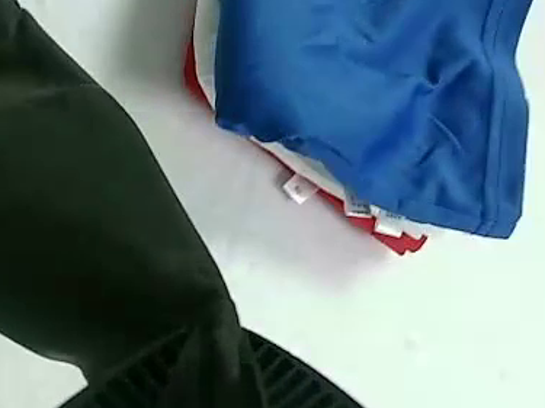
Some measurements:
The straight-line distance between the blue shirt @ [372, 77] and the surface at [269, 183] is 0.077 meters.
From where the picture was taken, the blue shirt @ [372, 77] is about 0.294 meters away.
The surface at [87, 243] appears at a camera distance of 0.151 meters.
